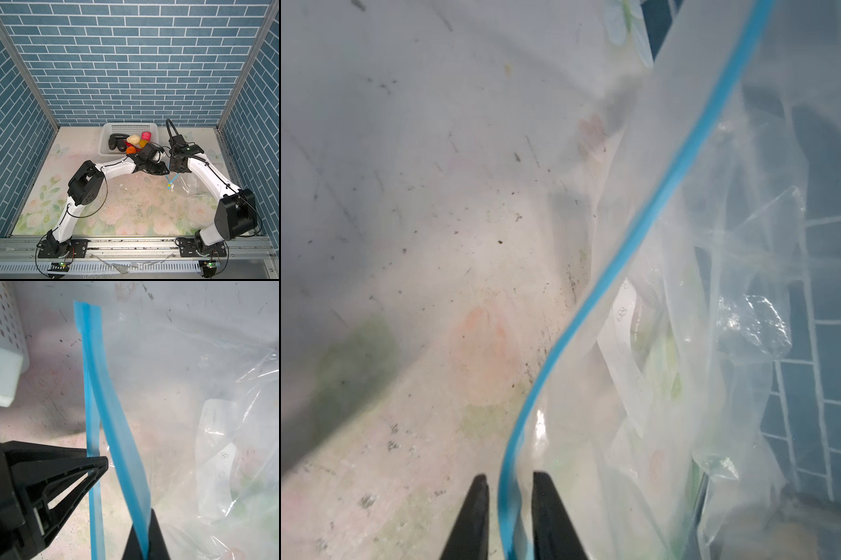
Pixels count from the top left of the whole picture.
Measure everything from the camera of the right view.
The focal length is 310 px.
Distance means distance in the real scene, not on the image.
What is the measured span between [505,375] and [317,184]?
11.3cm

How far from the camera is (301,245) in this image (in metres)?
0.093

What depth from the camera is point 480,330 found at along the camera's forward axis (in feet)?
0.488

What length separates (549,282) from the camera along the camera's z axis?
0.193m

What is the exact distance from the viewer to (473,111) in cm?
15.5

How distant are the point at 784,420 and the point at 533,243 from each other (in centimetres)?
56.1

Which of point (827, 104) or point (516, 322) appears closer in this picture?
point (516, 322)

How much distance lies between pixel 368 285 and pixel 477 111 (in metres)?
0.097

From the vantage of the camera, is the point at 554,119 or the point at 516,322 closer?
the point at 516,322

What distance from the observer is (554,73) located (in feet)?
0.684

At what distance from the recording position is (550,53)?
20.7cm

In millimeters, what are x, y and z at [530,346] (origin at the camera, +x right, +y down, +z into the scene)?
(-19, 36, 175)

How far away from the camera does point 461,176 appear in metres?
0.147

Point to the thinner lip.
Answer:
(632, 243)

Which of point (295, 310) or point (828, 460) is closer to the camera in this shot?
point (295, 310)

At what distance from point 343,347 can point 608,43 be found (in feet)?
0.911

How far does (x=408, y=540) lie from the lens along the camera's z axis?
112mm

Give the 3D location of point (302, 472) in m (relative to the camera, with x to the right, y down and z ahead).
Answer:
(-0.085, 0.059, 0.087)
